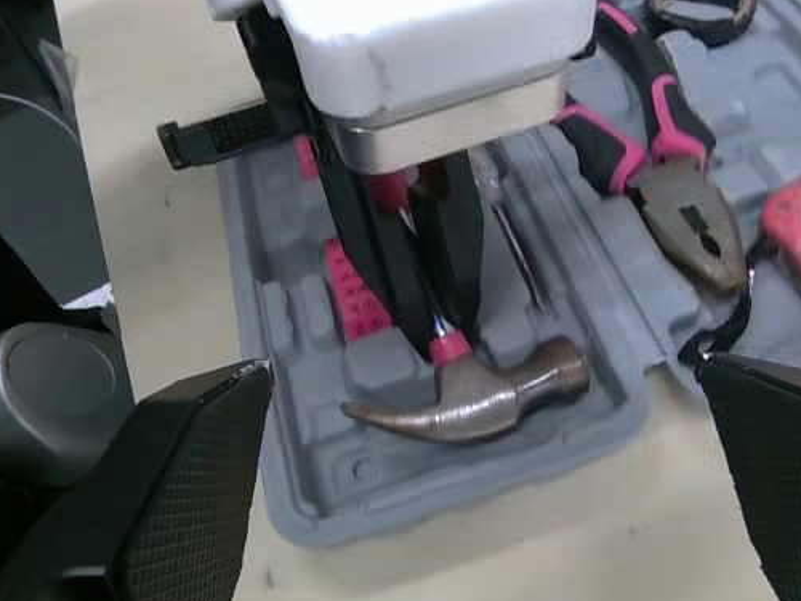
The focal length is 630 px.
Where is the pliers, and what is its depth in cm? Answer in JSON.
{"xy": [680, 196], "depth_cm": 21.4}
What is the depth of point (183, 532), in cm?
6.7
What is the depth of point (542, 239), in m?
0.217
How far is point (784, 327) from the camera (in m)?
0.192
